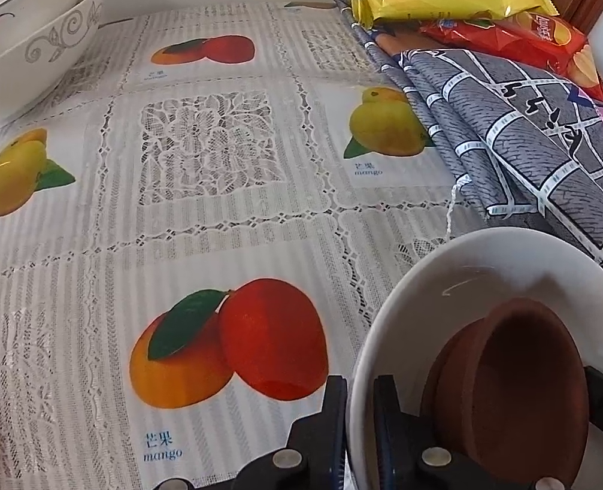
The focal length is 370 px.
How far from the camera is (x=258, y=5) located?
0.327 meters

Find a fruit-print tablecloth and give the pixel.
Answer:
(184, 177)

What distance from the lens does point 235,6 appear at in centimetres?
32.0

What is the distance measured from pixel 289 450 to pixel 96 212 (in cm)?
15.6

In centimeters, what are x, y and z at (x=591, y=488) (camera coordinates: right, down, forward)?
(10.9, 9.1, 8.4)

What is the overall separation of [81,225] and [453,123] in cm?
21.3

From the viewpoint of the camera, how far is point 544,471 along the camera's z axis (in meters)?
0.087

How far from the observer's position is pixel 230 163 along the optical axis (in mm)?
196

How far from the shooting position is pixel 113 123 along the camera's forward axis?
7.95 inches

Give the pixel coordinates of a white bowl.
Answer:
[514, 284]

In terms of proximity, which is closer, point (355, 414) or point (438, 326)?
point (355, 414)

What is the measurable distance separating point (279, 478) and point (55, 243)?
0.162m

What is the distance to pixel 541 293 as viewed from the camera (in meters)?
0.117

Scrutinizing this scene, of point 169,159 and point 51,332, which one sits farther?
point 169,159

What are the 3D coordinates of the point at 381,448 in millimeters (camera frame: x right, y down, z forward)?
(17, 47, 74)

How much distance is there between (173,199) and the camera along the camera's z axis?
17.9 centimetres

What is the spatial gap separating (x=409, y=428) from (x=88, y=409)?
125 mm

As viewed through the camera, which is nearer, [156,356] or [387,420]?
[387,420]

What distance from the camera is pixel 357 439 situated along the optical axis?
0.077 metres
